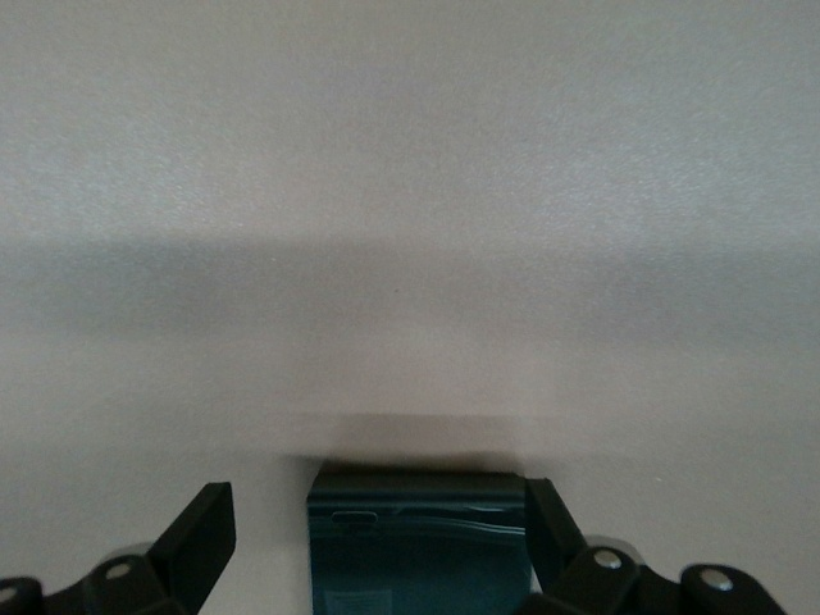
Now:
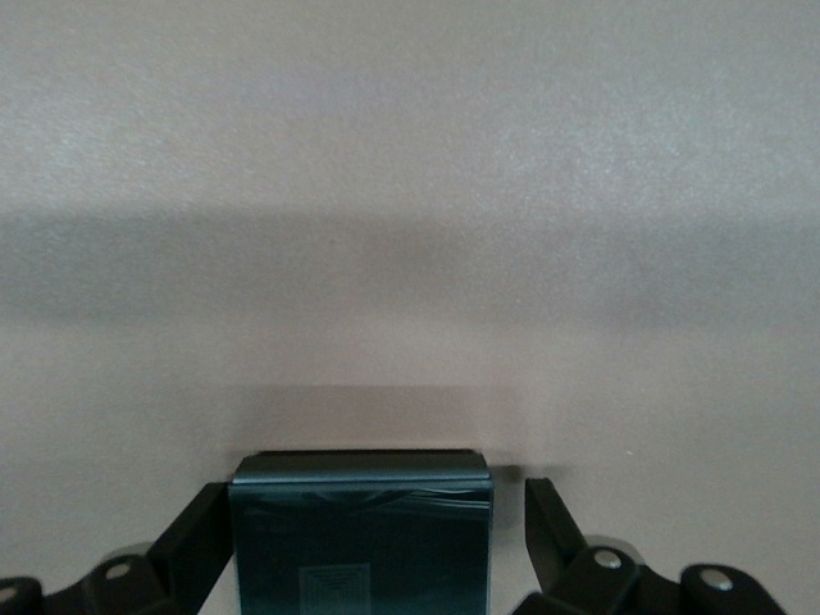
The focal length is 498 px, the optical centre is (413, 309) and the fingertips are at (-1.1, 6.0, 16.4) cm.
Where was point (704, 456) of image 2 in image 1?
[712, 467]
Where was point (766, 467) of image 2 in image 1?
[771, 476]
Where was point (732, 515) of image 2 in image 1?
[739, 522]
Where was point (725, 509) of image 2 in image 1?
[733, 516]
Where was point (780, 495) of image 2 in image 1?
[786, 503]
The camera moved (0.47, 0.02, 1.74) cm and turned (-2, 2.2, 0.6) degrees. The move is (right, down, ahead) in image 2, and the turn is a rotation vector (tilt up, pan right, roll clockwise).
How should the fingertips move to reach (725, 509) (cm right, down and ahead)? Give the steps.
In image 1: (733, 516)
Lens distortion: small
Corrected for the turn = (733, 516) rotated by (2, -2.2, -0.6) degrees = (705, 488)
Shift in y = 488 - 509 = -21 px
Pixels from centre = 488 - 309 = 179 px
Depth = (focal length × move down - pixels from centre × move ahead) / shift = (498 × 0.02 - 179 × 1.74) / (-21) = (9.96 - 311.46) / (-21) = -301.5 / (-21) = 14.4 cm
Right of the camera ≈ 9.2 cm
Down from the camera ≈ 5.8 cm
From the fingertips = (right, down, depth) - fingertips = (9.2, 5.8, 14.4) - (-1.1, 6.0, 16.4) = (10.3, -0.2, -2.0) cm
Would the fingertips close on that exact spot? no
